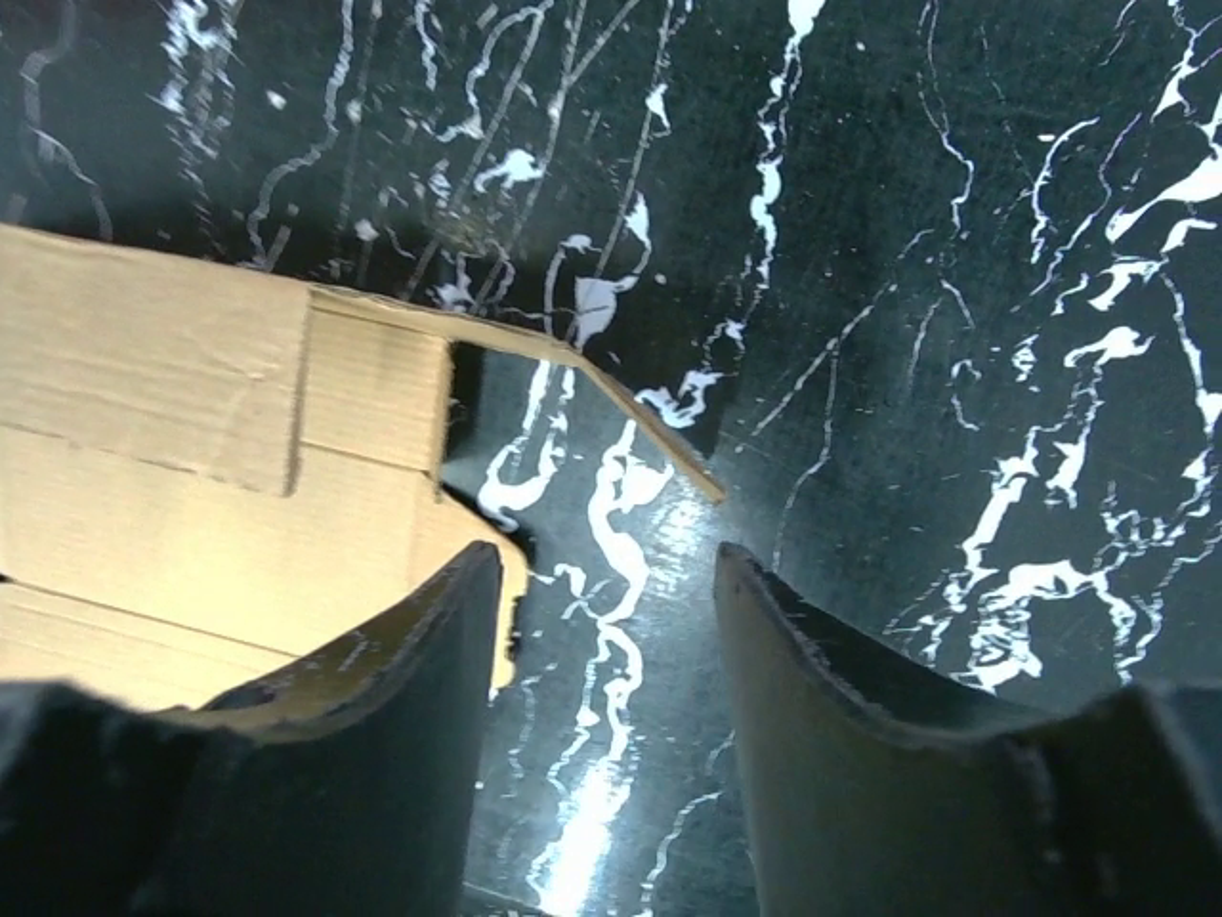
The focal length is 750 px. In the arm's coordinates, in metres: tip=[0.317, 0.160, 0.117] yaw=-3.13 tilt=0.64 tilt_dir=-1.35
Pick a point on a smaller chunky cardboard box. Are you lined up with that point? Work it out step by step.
Smaller chunky cardboard box: at (222, 434)
Spot straight below the gripper: (663, 448)
Offset right in the picture ≈ -0.096 m
Offset up in the picture ≈ 0.021 m
Picture right, in the arm's axes = (cos(yaw), sin(yaw)) = (cos(-3.13), sin(-3.13)) = (-1.000, -0.012)
Picture up, in the arm's axes = (-sin(yaw), cos(yaw)) = (0.012, -1.000)
Move = offset right × picture right + offset up × picture up = -0.096 × (-1.000, -0.012) + 0.021 × (0.012, -1.000) = (0.096, -0.020) m
Target = tip + move = (0.317, 0.160) + (0.096, -0.020) = (0.413, 0.140) m
Length of the move = √(0.096² + (-0.020)²) = 0.098 m
Lined up (within 0.02 m)? 0.098 ≥ 0.02, so no
